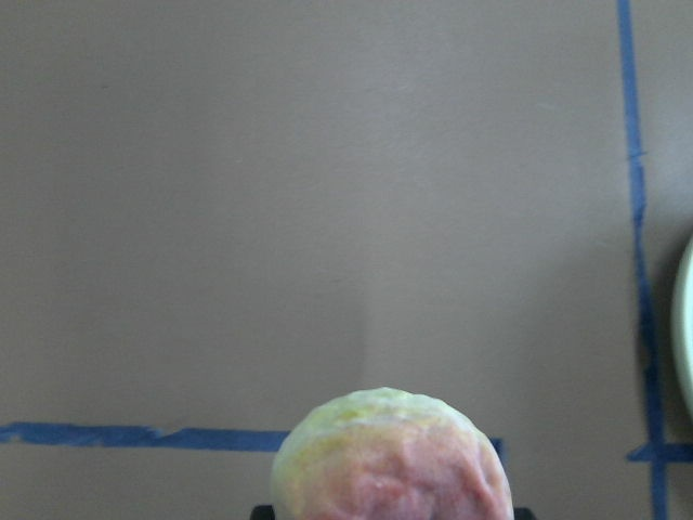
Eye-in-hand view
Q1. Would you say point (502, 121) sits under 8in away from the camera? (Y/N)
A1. N

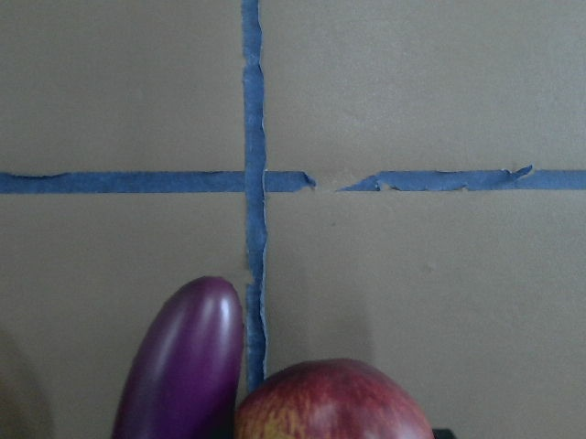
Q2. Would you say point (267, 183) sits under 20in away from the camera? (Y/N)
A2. Y

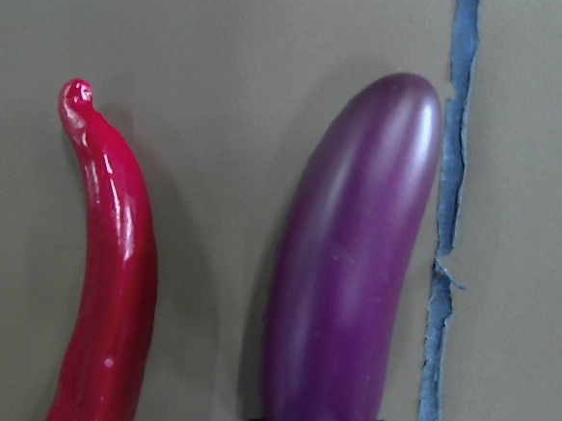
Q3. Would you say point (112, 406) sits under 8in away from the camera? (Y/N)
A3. Y

